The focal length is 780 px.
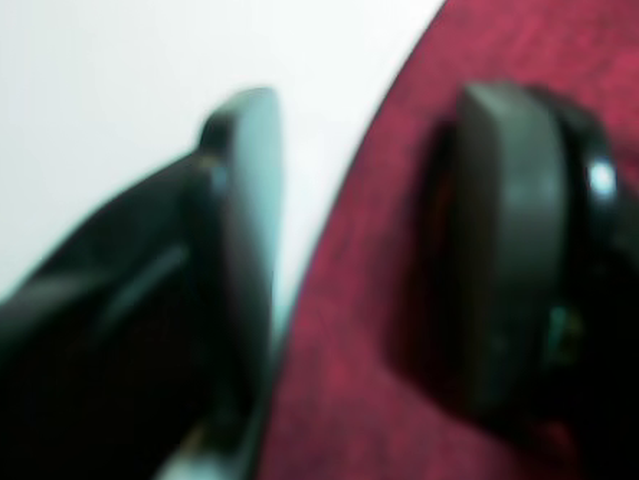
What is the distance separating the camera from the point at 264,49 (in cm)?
13.2

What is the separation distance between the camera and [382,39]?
0.431ft

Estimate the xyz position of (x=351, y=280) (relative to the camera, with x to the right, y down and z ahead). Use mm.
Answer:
(5, 6, 116)

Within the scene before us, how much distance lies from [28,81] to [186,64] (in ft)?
0.09

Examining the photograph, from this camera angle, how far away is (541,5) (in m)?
0.13

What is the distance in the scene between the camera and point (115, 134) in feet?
0.43

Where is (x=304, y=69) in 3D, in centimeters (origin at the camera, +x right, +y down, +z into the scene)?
(-0.2, -2.9, 13.1)

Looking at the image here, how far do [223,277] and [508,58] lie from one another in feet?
0.22

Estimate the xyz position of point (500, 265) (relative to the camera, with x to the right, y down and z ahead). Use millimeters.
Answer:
(21, 3, 90)

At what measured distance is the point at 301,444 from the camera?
0.352ft

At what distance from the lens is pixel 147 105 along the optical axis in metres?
0.13

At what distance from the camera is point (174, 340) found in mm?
94

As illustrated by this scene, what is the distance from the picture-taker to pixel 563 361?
0.10 meters

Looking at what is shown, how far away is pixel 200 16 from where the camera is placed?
135mm
